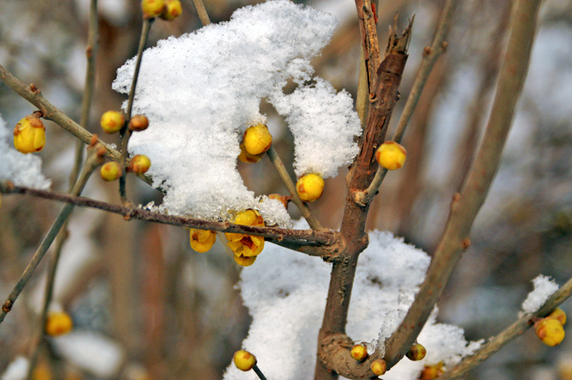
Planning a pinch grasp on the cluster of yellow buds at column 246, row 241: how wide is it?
15 millimetres.

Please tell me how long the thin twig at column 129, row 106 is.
58 millimetres.

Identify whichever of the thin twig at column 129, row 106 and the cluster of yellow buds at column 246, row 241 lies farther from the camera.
The cluster of yellow buds.

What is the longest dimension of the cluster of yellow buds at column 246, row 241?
22 millimetres.

